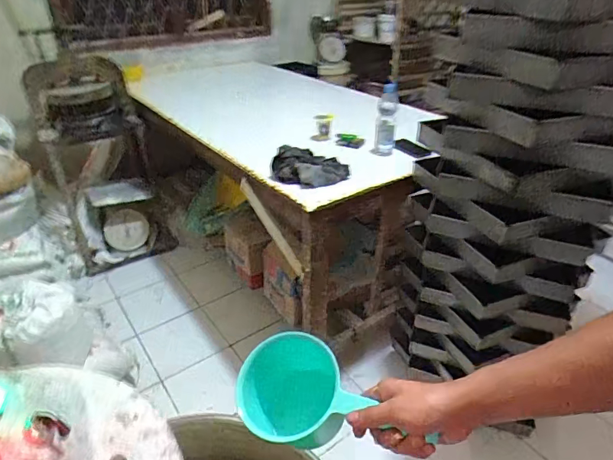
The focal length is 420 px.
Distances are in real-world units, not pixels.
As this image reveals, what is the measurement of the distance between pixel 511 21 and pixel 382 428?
0.783 m

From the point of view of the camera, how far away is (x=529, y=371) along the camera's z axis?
44.2 centimetres

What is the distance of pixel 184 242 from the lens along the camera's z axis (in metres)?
2.333

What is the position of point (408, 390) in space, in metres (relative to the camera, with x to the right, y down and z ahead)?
(0.115, 0.181, 0.478)

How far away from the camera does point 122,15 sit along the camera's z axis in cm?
220.9

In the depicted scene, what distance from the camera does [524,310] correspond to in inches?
46.06

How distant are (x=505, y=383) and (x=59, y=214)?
7.270 ft

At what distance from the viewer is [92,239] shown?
2.132m

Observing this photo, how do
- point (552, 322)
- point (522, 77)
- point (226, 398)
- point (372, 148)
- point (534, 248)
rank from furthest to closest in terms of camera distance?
point (226, 398)
point (372, 148)
point (552, 322)
point (534, 248)
point (522, 77)

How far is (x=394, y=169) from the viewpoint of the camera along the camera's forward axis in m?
1.345

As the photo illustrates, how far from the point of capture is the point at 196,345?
175.4cm

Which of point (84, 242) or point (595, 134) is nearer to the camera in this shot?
point (595, 134)

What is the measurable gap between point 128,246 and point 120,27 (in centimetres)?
118.7

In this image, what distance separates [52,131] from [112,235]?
0.577 m

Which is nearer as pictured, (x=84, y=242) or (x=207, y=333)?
(x=207, y=333)

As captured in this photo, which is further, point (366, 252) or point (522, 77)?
point (366, 252)

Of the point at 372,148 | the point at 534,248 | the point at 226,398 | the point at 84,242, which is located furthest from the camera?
the point at 84,242

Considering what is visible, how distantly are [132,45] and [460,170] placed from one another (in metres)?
2.259

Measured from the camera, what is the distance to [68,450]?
0.404 meters

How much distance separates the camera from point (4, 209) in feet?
5.914

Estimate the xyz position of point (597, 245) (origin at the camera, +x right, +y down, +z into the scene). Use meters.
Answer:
(0.759, 0.041, 1.102)

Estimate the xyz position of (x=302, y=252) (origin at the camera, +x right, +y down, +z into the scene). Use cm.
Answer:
(-1.1, 6.7, 127.2)

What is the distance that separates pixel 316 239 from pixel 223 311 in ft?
2.623
